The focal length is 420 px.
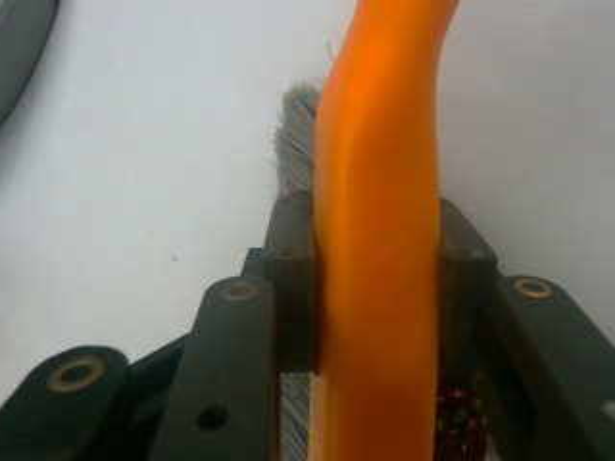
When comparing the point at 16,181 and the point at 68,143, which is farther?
the point at 16,181

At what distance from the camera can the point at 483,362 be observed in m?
0.07

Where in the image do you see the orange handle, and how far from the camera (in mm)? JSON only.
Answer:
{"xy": [381, 239], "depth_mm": 75}

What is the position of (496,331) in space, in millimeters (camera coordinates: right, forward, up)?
(32, 68, -17)

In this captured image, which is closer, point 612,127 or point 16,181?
point 612,127

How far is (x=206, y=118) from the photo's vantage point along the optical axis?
0.529 feet

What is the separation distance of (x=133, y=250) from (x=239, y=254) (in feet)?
0.18

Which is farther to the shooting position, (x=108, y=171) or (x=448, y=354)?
(x=108, y=171)

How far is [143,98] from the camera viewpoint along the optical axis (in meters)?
0.18

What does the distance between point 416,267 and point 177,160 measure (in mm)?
122

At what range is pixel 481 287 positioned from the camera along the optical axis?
0.07 m

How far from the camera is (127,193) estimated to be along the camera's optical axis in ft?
0.60

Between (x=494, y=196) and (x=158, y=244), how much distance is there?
127mm

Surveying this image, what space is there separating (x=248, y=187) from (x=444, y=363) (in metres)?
0.09

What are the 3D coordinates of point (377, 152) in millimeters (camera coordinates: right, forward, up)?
(12, 73, 14)

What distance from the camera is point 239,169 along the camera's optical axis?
0.15 metres

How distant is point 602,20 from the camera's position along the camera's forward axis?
0.318ft

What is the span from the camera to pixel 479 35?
0.11m
